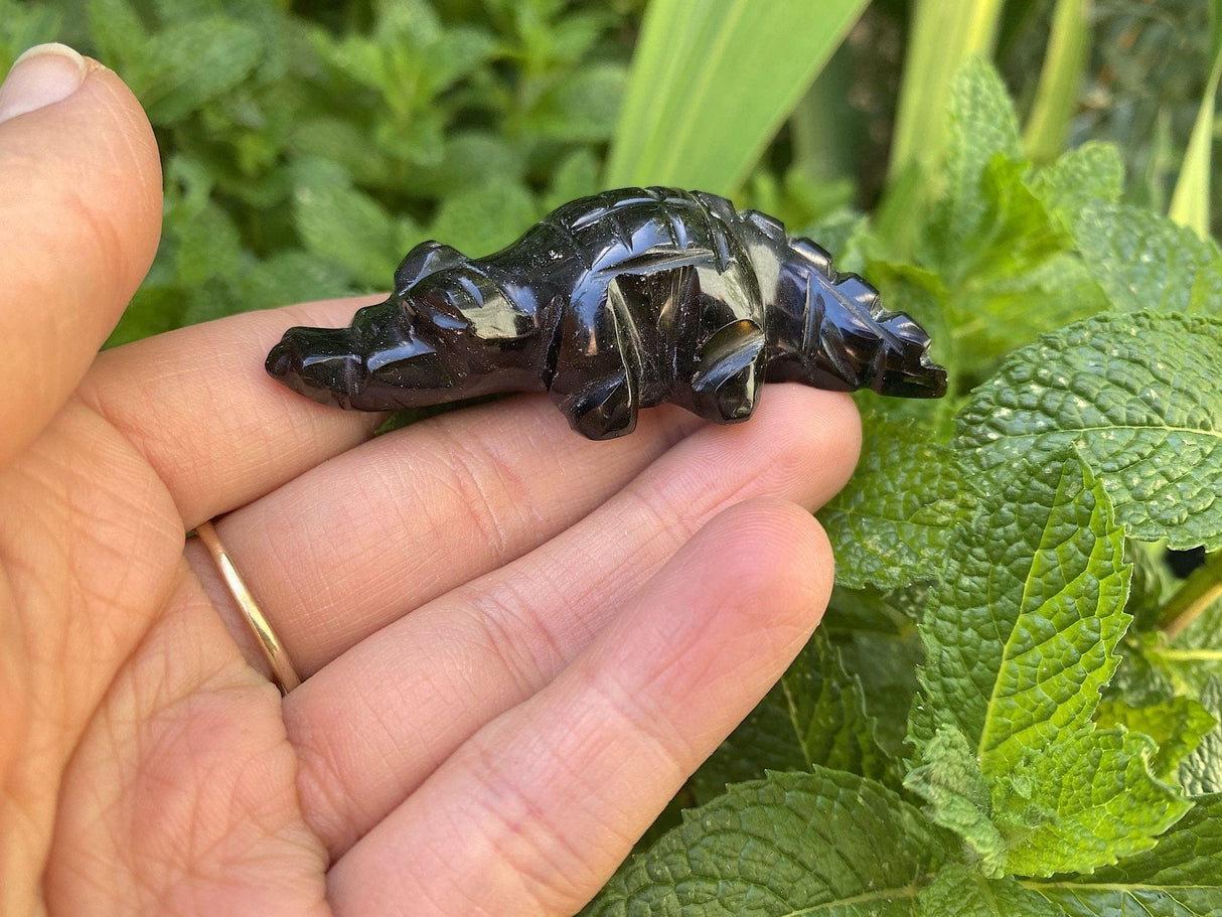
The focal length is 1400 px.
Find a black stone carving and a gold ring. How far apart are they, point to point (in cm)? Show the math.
Black stone carving: pixel (618, 320), depth: about 14.9 cm
Gold ring: pixel (251, 613), depth: about 15.3 cm
Offset across the image: about 5.1 cm
Depth offset = 15.3 - 14.9 = 0.4 cm
Distance = sqrt(offset across the image^2 + depth offset^2) = sqrt(5.1^2 + 0.4^2) = 5.1 cm
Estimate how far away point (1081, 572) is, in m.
0.133
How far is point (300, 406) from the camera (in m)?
0.160
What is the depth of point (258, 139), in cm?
20.2
